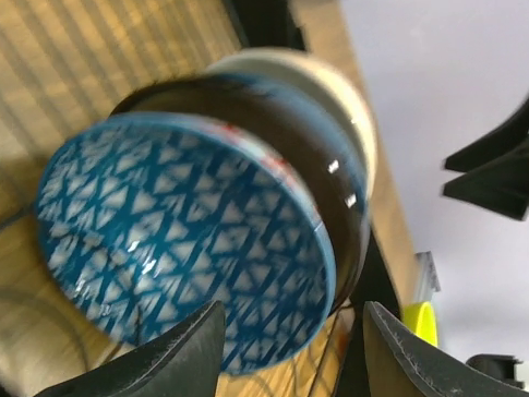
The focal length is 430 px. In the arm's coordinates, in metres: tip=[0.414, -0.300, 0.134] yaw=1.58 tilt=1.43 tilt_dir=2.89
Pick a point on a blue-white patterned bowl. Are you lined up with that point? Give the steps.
Blue-white patterned bowl: pixel (169, 213)
Where the gripper would land if it went straight down: (97, 341)
Error right in the picture ≈ -0.026 m, ignoring height (the point only appears right of the landing spot because of the viewpoint)
Error up in the picture ≈ 0.037 m
Picture right, in the arm's axes = (cos(yaw), sin(yaw)) = (cos(1.58), sin(1.58)) = (-0.009, 1.000)
Picture up, in the arm's axes = (-sin(yaw), cos(yaw)) = (-1.000, -0.009)
Move = error right * picture right + error up * picture up = -0.026 * (-0.009, 1.000) + 0.037 * (-1.000, -0.009) = (-0.037, -0.026) m
Target = tip + move = (0.414, -0.300) + (-0.037, -0.026) = (0.377, -0.326) m
Distance to move = sqrt((-0.037)^2 + (-0.026)^2) = 0.045 m
Lined up (within 0.02 m)? 0.045 >= 0.02, so no
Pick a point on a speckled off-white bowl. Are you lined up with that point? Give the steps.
Speckled off-white bowl: pixel (302, 71)
Where the gripper would land if it went straight down: (97, 341)
Error right in the picture ≈ 0.004 m
Error up in the picture ≈ 0.115 m
Picture right, in the arm's axes = (cos(yaw), sin(yaw)) = (cos(1.58), sin(1.58)) = (-0.009, 1.000)
Picture up, in the arm's axes = (-sin(yaw), cos(yaw)) = (-1.000, -0.009)
Move = error right * picture right + error up * picture up = 0.004 * (-0.009, 1.000) + 0.115 * (-1.000, -0.009) = (-0.115, 0.003) m
Target = tip + move = (0.414, -0.300) + (-0.115, 0.003) = (0.299, -0.297) m
Distance to move = sqrt((-0.115)^2 + 0.003^2) = 0.115 m
Lined up (within 0.02 m)? 0.115 >= 0.02, so no
